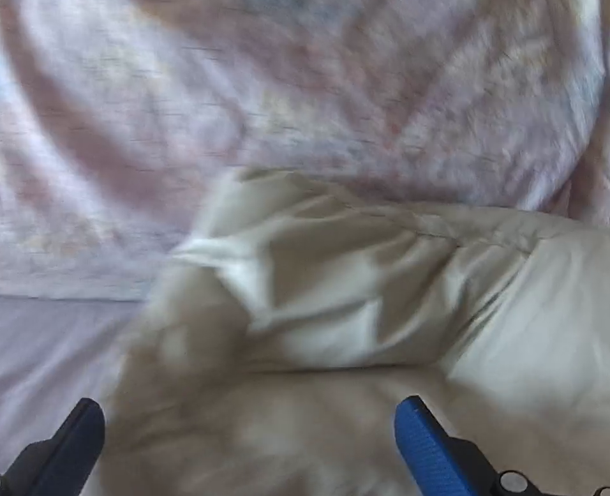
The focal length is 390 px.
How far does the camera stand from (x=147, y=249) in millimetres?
223

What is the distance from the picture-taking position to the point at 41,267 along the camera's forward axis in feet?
0.776

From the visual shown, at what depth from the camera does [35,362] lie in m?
0.198

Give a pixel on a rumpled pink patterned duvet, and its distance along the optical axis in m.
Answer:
[221,43], 0.170 m

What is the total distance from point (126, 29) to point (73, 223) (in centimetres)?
12.5

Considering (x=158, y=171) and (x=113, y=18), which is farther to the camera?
(x=158, y=171)

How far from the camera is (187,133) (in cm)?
19.2

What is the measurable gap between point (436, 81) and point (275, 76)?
0.084m

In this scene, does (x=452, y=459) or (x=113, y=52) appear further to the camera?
(x=113, y=52)

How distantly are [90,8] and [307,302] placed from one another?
0.190 metres

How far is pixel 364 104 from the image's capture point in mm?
183

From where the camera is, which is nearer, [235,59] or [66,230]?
[235,59]

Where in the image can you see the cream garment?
(381,394)

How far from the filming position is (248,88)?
0.579 feet

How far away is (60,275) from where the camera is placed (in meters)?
0.237

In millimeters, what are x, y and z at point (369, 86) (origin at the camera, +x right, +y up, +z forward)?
(33, 80, 182)

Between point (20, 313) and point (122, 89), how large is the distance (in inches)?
6.88

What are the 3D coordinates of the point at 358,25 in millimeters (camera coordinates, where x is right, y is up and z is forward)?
(30, 114, 177)

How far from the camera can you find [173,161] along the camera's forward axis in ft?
0.664
